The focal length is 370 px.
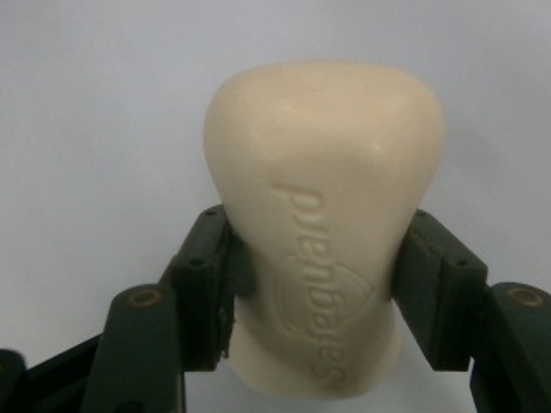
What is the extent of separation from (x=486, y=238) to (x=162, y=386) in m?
0.11

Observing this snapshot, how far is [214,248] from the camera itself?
7.5cm

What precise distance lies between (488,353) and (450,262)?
0.02 m

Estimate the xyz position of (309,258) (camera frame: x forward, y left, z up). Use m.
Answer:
(0.078, -0.007, -0.011)

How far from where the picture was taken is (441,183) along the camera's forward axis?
0.12m

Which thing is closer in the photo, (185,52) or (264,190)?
(264,190)

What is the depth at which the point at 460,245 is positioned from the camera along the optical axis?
7.6 centimetres

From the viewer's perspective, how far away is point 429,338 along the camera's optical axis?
7.3 centimetres

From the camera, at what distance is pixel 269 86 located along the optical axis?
0.231ft

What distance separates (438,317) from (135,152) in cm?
11.0

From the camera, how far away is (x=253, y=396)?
0.404 ft

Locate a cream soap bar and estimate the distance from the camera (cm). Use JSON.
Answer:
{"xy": [324, 172], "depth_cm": 7.0}

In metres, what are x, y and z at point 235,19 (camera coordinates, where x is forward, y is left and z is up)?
(0.133, 0.014, 0.067)

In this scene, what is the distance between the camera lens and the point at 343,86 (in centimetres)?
7.0

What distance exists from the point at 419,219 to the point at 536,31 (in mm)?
91

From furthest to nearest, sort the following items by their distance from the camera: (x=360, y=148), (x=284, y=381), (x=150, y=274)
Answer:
(x=150, y=274) > (x=284, y=381) > (x=360, y=148)

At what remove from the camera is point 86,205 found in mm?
133

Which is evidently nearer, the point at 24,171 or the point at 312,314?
the point at 312,314
